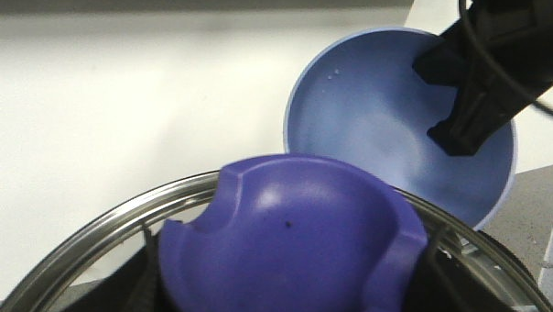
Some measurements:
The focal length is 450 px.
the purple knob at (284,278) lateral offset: left: 0.2 centimeters
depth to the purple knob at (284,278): 10.4 centimeters
